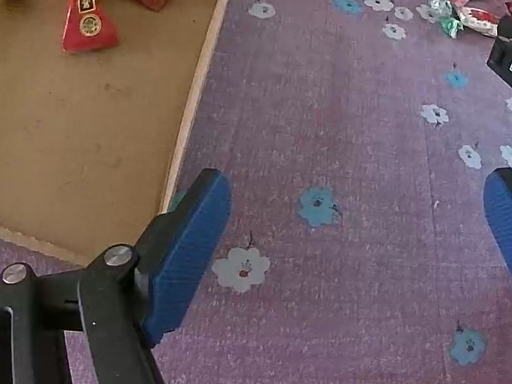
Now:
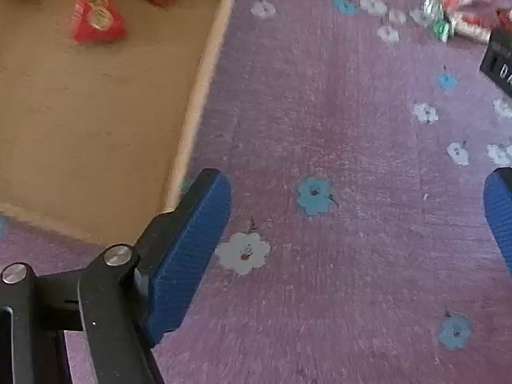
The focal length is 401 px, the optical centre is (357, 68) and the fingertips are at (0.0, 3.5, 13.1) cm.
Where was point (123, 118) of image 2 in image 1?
[115, 129]
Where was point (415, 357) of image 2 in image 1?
[425, 374]
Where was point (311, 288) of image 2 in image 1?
[314, 305]
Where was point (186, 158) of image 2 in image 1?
[180, 171]
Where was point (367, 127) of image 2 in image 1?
[372, 134]
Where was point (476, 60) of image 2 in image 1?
[485, 56]
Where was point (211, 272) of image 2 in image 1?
[208, 290]
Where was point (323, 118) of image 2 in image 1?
[326, 125]
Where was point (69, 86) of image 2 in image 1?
[60, 98]
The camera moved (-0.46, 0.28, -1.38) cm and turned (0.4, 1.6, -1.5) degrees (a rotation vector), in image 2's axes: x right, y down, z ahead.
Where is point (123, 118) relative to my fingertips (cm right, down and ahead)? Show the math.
In image 1: (115, 129)
Lens distortion: too large to triangulate
Estimated depth: about 18.4 cm
Right of the camera: about -12.3 cm
Down from the camera: about 2.6 cm
From the fingertips = (right, down, depth) - fingertips = (-12.3, 2.6, 18.4) - (0.0, 3.5, 13.1) = (-12.3, -0.9, 5.3) cm
Is that point where the fingertips would close? no
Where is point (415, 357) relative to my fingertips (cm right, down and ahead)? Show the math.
In image 1: (425, 374)
Lens distortion: too large to triangulate
Estimated depth: about 16.1 cm
Right of the camera: about 2.9 cm
Down from the camera: about 14.5 cm
From the fingertips = (right, down, depth) - fingertips = (2.9, 14.5, 16.1) - (0.0, 3.5, 13.1) = (2.9, 11.0, 3.0) cm
Is that point where the fingertips would close? no
